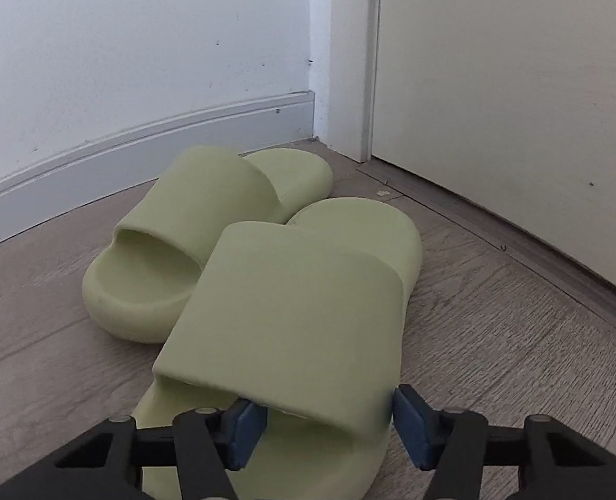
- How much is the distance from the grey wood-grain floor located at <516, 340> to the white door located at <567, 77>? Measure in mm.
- 200 mm
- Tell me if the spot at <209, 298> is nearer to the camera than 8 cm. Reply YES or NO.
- NO
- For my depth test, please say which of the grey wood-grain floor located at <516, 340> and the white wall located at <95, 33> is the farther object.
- the white wall
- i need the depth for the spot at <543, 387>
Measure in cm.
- 18 cm
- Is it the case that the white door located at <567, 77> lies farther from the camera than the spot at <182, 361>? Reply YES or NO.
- YES
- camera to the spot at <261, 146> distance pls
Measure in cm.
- 49 cm
